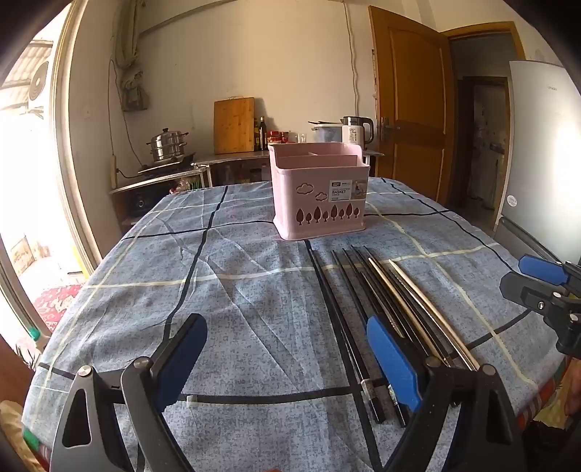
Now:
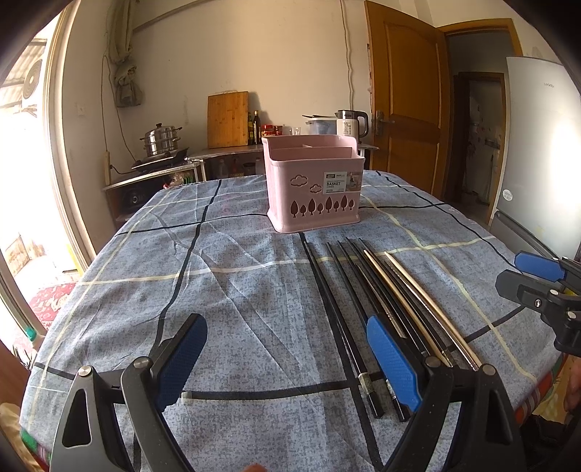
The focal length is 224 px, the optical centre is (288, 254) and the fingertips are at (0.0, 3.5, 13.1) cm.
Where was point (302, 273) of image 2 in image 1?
[308, 280]
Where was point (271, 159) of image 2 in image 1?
[277, 167]
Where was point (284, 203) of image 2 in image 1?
[289, 211]
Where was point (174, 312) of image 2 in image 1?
[181, 318]
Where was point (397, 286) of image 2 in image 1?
[401, 293]
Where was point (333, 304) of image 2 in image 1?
[338, 311]
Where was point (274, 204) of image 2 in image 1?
[280, 212]
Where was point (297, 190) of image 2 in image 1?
[302, 198]
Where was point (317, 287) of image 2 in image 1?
[322, 295]
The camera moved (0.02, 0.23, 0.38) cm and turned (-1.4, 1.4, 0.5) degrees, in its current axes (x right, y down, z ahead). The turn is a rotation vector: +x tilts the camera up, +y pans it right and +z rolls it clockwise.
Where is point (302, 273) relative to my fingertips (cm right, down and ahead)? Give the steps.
Match in image 1: (308, 280)
Lens distortion: small
With the camera's turn undone = (308, 280) rotated by (1.4, -1.4, -0.5) degrees = (303, 274)
Parallax in x = 303 - 302 = 1 px, too small to triangulate
Depth ~ 25.4 cm
Right of the camera = (x - centre x) * depth / focal length = (302 - 288) * 25.4 / 224 = 1.6 cm
Down from the camera = (y - centre y) * depth / focal length = (273 - 254) * 25.4 / 224 = 2.2 cm
From the fingertips = (right, down, depth) - fingertips = (1.6, 2.2, 25.4) - (0.0, 3.5, 13.1) = (1.6, -1.3, 12.3) cm
If I closed now, would that point be between the fingertips? no
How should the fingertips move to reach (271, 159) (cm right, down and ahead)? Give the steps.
Match in image 1: (277, 167)
Lens distortion: small
With the camera's turn undone = (277, 167) rotated by (1.4, -1.4, -0.5) degrees = (271, 161)
Parallax in y = 161 - 159 = 2 px, too small to triangulate
Depth ~ 29.8 cm
Right of the camera ~ -2.4 cm
Down from the camera ~ -13.5 cm
From the fingertips = (right, down, depth) - fingertips = (-2.4, -13.5, 29.8) - (0.0, 3.5, 13.1) = (-2.4, -17.0, 16.7) cm
If I closed now, would that point be between the fingertips? no
